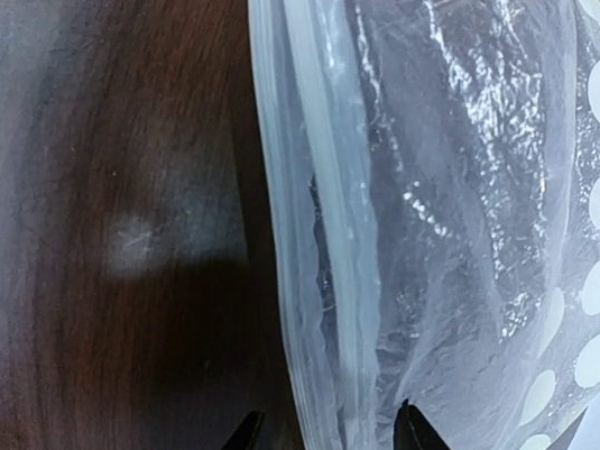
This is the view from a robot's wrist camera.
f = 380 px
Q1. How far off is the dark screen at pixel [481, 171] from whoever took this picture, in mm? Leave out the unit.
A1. No dark screen in view

